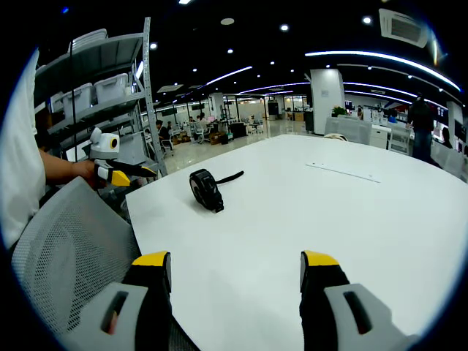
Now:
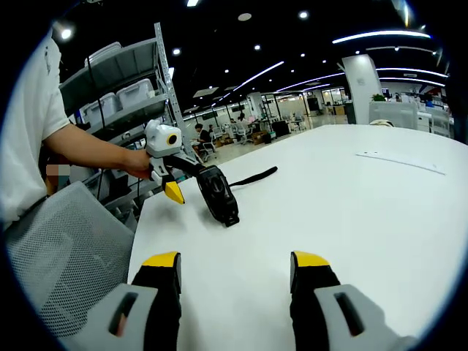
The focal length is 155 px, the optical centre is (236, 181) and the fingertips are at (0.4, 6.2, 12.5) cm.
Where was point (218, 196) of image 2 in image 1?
[209, 191]
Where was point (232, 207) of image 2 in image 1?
[219, 199]
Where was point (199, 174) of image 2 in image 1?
[195, 175]
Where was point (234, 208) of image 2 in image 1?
[219, 200]
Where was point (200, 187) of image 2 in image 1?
[194, 184]
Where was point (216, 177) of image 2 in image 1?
[209, 178]
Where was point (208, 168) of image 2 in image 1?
[202, 171]
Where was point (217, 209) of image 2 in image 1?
[208, 200]
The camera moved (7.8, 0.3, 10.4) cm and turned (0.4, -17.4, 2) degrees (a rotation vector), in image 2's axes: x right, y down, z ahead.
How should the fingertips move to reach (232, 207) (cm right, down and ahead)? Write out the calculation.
Match in image 1: (219, 199)
Lens distortion: small
Without the rotation = (219, 199) rotated by (-0.4, 17.4, -2) degrees = (267, 200)
Shift in x = 267 - 232 = 35 px
Pixels from centre = 267 - 236 = 31 px
Depth = (focal length * move right - pixels from centre * move ahead) / shift = (155 * 7.8 - 31 * 10.4) / 35 = (1209 - 322.4) / 35 = 886.6 / 35 = 25.3 cm
Right of the camera: about -0.5 cm
Down from the camera: about 4.2 cm
From the fingertips = (right, down, depth) - fingertips = (-0.5, 4.2, 25.3) - (0.4, 6.2, 12.5) = (-0.9, -2.0, 12.8) cm
Is that point where the fingertips would close? no
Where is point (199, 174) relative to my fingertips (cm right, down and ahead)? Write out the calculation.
Match in image 1: (195, 175)
Lens distortion: small
Without the rotation = (195, 175) rotated by (-0.4, 17.4, -2) degrees = (243, 177)
Shift in x = 243 - 199 = 44 px
Pixels from centre = 243 - 236 = 7 px
Depth = (focal length * move right - pixels from centre * move ahead) / shift = (155 * 7.8 - 7 * 10.4) / 44 = (1209 - 72.8) / 44 = 1136.2 / 44 = 25.8 cm
Right of the camera = (x - centre x) * depth / focal length = (199 - 236) * 25.8 / 155 = -6.2 cm
Down from the camera = (y - centre y) * depth / focal length = (174 - 181) * 25.8 / 155 = -1.2 cm
From the fingertips = (right, down, depth) - fingertips = (-6.2, -1.2, 25.8) - (0.4, 6.2, 12.5) = (-6.6, -7.4, 13.3) cm
Is that point where the fingertips would close? no
